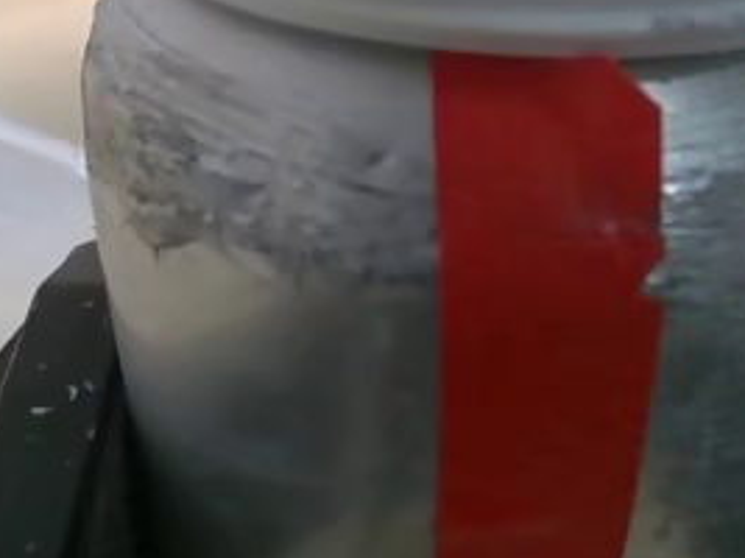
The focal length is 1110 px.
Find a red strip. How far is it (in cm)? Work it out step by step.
Location: (545, 140)
Endpoints: (442, 453), (640, 456)
Apparent span = √((640 − 442)² + (456 − 453)²) = 198 px
Real span ≈ 1.0 cm
Depth = focal length × real span ÷ apparent span = 1110 × 1.0 ÷ 198 = 5.6 cm
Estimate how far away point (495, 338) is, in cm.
5.4
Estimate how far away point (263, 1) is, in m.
0.055
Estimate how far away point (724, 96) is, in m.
0.055
